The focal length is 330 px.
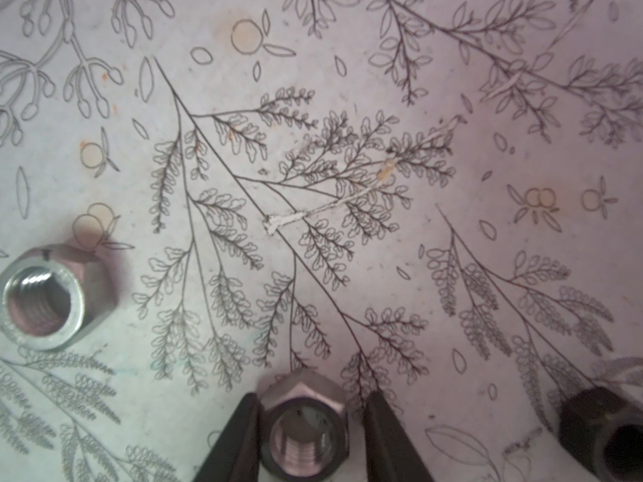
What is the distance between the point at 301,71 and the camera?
93mm

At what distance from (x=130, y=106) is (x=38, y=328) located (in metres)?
0.06

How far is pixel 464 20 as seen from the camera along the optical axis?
0.305 ft

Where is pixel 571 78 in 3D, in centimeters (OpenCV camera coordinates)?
(7.1, -4.4, 9.5)

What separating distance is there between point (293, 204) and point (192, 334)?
47mm

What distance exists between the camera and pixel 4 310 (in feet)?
0.28

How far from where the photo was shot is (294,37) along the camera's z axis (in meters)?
0.09

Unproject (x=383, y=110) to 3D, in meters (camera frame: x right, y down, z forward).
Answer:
(0.018, -0.035, 0.094)

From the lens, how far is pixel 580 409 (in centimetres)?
9.7

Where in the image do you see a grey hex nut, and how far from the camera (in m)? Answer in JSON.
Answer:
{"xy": [304, 436], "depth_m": 0.100}

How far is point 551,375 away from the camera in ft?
0.33

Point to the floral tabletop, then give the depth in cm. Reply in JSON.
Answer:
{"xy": [307, 91], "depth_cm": 9.4}

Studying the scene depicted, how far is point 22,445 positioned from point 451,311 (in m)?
0.13

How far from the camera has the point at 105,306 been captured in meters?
0.09

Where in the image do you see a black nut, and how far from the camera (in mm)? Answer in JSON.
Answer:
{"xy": [612, 441], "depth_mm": 100}

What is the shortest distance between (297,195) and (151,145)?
4.5cm

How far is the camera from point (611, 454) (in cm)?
9.8
